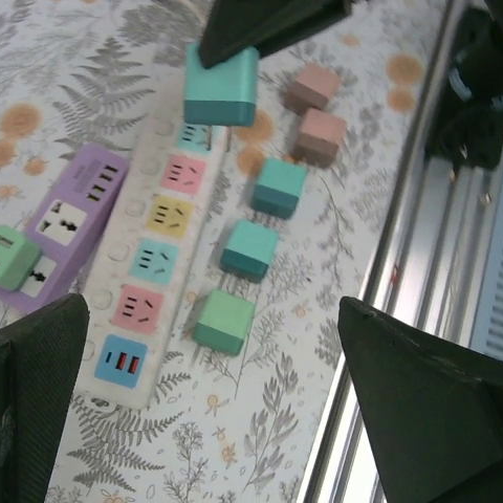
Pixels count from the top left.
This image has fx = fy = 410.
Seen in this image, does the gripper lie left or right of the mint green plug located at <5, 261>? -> right
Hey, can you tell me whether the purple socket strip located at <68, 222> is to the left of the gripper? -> yes
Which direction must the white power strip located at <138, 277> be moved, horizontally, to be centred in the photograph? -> right
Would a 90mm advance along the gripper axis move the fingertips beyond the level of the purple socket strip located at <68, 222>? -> no
